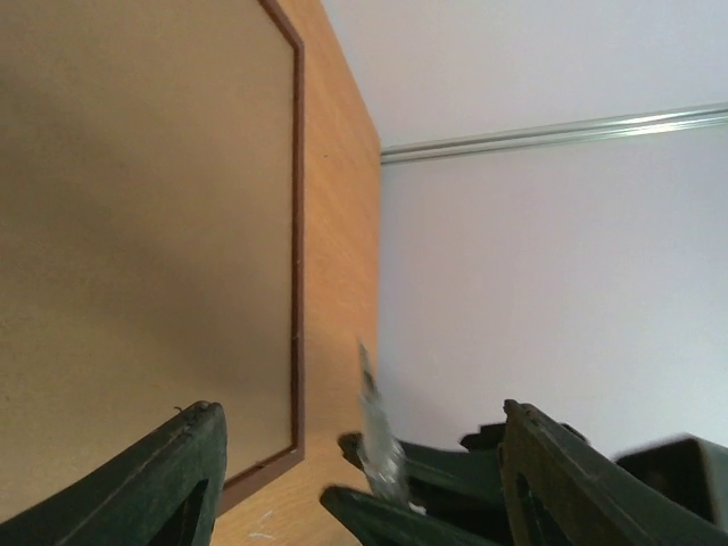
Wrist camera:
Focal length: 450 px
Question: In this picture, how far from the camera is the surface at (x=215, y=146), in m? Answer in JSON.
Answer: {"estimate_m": 0.33}

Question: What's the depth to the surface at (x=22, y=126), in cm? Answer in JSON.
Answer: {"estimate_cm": 19}

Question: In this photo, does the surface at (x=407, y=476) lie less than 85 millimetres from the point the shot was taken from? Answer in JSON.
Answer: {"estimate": false}

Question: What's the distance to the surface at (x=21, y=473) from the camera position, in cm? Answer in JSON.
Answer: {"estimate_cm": 18}

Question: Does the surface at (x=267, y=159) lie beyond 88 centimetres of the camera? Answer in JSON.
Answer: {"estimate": false}

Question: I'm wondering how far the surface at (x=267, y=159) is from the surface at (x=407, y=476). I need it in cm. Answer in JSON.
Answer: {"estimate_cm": 33}

